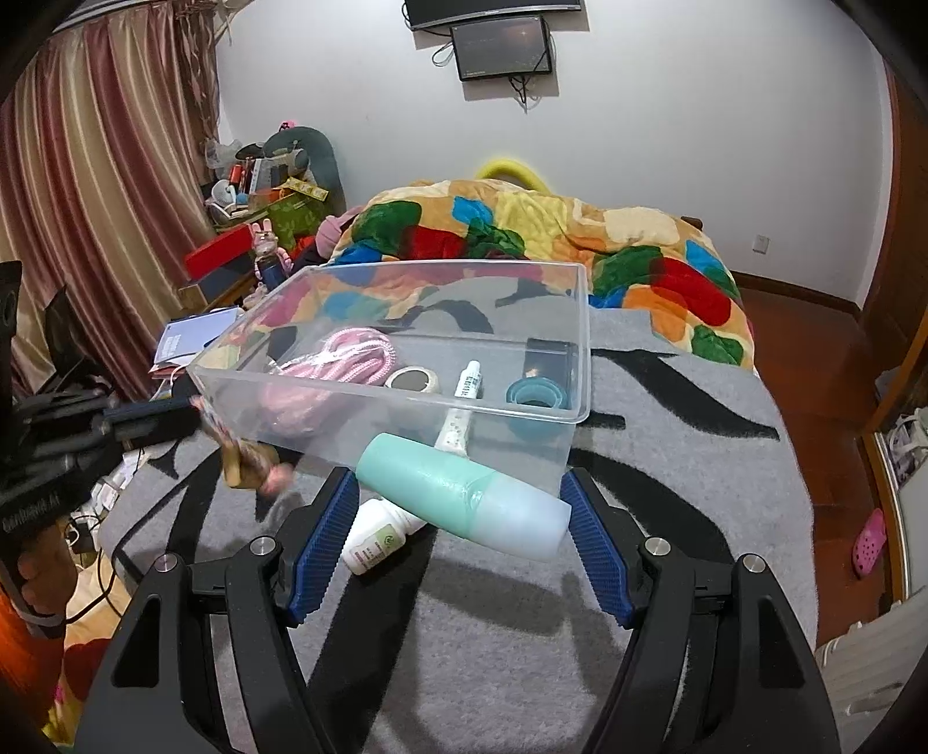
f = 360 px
To end up at the white bottle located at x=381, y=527, does the mint tube have to move farther from the camera or closer to it?
a: closer
b: farther
b
Based on the image, is the mint tube less than 1.1 centimeters across?
a: No
b: Yes
a
